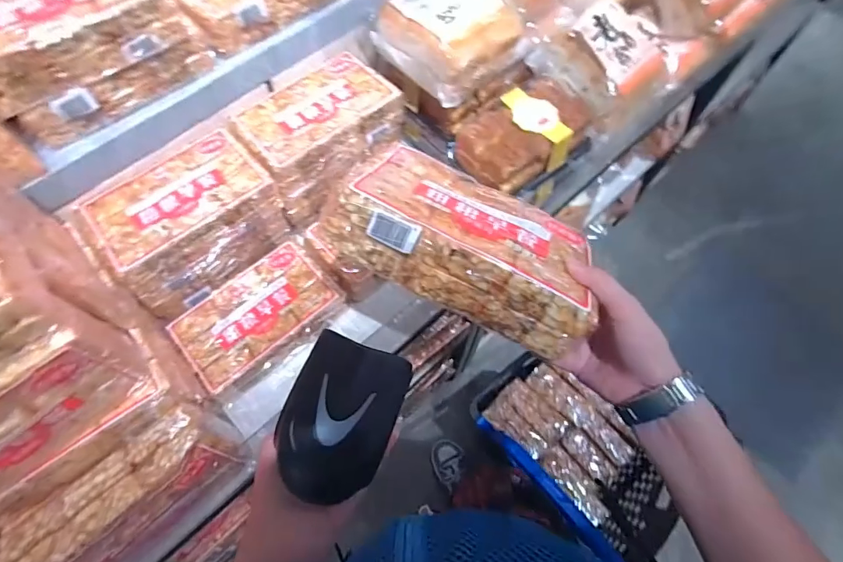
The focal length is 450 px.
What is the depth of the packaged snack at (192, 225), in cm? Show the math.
Edges: (107, 269), (259, 162)
True span ~ 27.5 cm
Apparent span = sqrt((259 - 107)**2 + (269 - 162)**2) = 186 px
Distance from the camera = focal length * true span / apparent span = 450 * 27.5 / 186 = 66.5 cm
